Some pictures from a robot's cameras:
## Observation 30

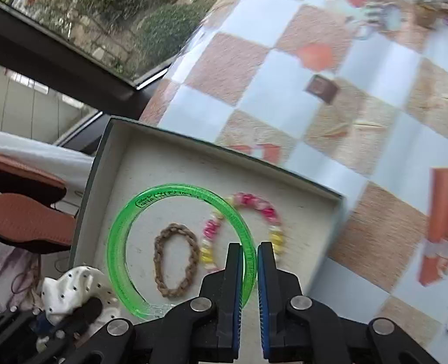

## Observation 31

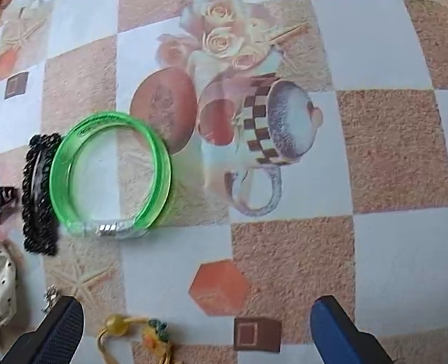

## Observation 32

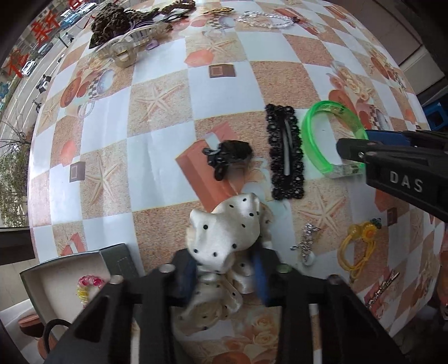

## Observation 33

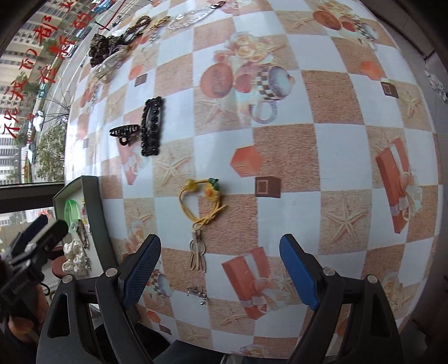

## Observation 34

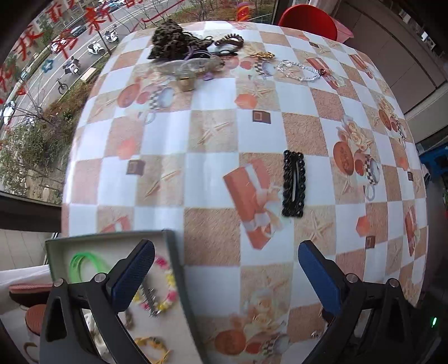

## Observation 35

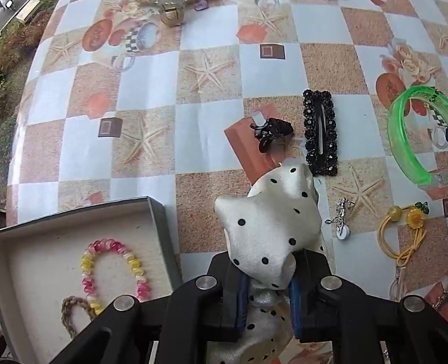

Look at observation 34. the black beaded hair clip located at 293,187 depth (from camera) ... 0.193 metres.
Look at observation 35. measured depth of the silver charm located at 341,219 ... 0.212 metres.
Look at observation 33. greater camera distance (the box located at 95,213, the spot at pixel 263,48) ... The box located at 95,213.
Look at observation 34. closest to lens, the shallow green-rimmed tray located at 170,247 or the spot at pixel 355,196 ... The shallow green-rimmed tray located at 170,247.
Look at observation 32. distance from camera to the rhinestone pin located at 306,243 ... 0.128 metres.
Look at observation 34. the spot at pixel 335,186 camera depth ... 0.201 metres.
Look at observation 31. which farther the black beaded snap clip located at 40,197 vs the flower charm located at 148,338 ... The black beaded snap clip.
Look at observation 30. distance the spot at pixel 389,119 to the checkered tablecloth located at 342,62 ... 0.065 metres.
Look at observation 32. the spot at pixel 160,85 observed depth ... 0.139 metres.
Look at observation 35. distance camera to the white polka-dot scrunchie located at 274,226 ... 0.089 metres.
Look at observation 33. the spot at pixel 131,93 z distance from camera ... 0.220 metres.
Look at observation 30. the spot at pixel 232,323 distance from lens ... 0.069 metres.
